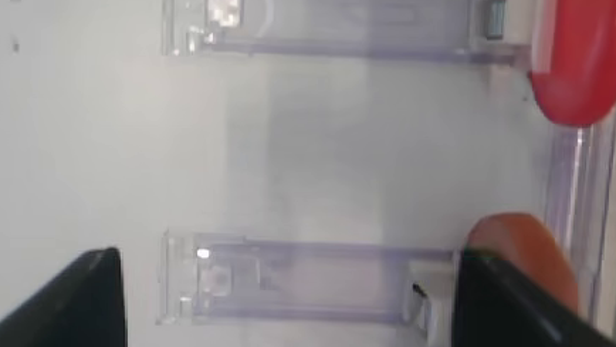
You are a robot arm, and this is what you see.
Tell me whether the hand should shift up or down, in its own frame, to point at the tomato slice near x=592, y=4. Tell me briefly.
Go up.
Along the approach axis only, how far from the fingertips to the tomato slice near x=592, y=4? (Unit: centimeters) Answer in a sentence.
The tomato slice near x=592, y=4 lies ahead of the gripper tips, along the gripper axis, by 11.9cm.
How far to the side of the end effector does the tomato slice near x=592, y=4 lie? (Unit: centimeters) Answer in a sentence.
Taken left-right from the claw, the tomato slice near x=592, y=4 is located 10.0cm to the right.
